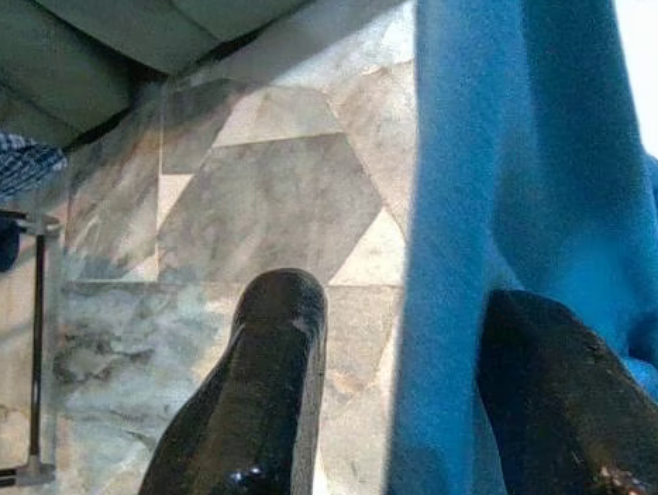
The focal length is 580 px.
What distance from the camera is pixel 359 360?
3.011 ft

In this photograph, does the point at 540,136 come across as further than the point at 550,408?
Yes

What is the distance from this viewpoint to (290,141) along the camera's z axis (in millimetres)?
1127

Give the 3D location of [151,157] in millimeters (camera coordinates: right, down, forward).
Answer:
(-391, -198, 1305)

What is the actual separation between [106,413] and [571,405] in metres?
1.216

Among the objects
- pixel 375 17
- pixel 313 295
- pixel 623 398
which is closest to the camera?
pixel 623 398

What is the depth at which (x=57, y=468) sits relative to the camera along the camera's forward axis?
1.164 m

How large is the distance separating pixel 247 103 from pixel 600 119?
1.169 m

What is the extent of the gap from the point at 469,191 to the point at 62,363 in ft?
4.383

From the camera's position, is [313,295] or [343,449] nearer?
[313,295]

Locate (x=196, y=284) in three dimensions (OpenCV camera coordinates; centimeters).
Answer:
(-25.5, 7.2, 112.5)

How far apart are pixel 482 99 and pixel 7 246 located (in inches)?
32.28

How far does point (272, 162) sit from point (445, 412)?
3.555ft

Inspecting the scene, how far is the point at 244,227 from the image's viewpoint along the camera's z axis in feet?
3.648

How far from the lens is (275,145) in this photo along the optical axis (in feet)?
3.743

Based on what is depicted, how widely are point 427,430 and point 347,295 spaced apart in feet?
2.938

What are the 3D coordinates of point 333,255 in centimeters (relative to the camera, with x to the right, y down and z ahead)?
(0.9, 1.5, 100.0)

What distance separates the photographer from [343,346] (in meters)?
0.940

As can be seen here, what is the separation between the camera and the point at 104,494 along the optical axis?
1081mm

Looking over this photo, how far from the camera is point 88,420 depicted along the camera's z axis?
3.803 ft

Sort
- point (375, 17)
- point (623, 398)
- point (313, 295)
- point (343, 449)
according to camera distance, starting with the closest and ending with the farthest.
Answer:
point (623, 398) → point (313, 295) → point (343, 449) → point (375, 17)

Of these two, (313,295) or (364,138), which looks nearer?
(313,295)

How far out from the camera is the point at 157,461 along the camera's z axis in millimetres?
61
